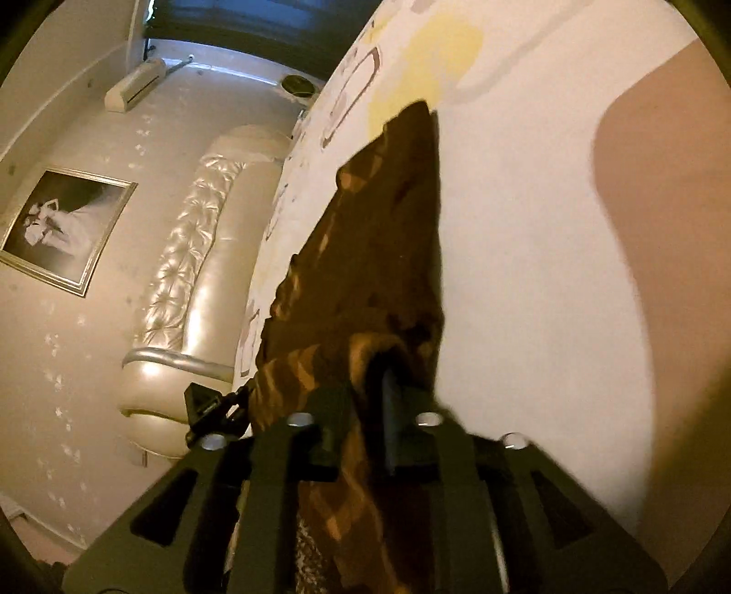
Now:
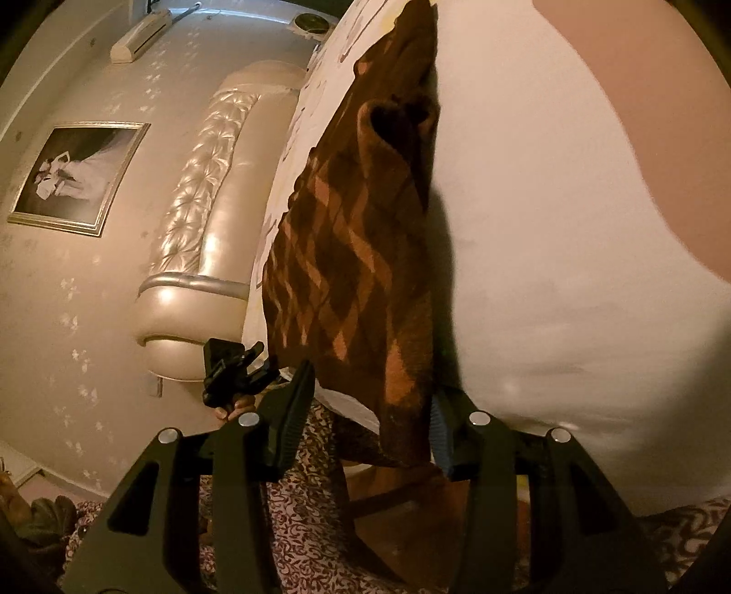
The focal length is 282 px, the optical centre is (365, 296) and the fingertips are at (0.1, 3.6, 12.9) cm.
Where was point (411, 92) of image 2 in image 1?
[412, 309]
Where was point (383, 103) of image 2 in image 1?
[381, 343]
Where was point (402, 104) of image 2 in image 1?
[401, 333]
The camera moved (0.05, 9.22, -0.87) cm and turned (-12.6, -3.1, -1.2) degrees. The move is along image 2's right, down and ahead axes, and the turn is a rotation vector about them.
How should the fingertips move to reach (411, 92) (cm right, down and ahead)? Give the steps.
Match in image 1: (412, 309)
Lens distortion: too large to triangulate
Estimated depth ≈ 12.8 cm
Right of the camera ≈ 2.6 cm
Down from the camera ≈ -11.6 cm
Offset = (right, down, depth) - fingertips = (2.6, -11.6, 12.8) - (0.1, 3.6, 12.9) = (2.5, -15.2, -0.1) cm
Would closing now pinch that exact spot? no
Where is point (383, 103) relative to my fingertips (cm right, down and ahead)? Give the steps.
Match in image 1: (381, 343)
Lens distortion: too large to triangulate
Estimated depth ≈ 11.8 cm
Right of the camera ≈ 0.9 cm
Down from the camera ≈ -9.7 cm
Offset = (right, down, depth) - fingertips = (0.9, -9.7, 11.8) - (0.1, 3.6, 12.9) = (0.8, -13.3, -1.1) cm
Would closing now pinch that exact spot? no
